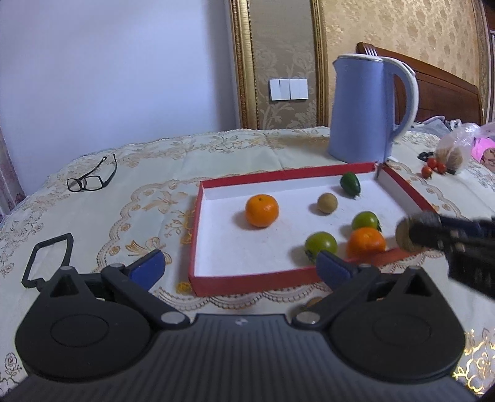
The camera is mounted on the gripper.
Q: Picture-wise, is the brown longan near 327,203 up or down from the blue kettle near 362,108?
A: down
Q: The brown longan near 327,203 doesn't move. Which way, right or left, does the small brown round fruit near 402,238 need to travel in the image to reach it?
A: left
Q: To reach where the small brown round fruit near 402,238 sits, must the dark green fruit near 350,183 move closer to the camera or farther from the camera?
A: closer
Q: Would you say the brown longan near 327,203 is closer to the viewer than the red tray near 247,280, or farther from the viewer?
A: farther
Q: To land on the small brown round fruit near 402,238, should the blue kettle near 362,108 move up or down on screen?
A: down
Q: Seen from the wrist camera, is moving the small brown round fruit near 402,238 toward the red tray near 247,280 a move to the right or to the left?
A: left
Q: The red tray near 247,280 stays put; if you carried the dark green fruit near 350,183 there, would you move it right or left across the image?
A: left
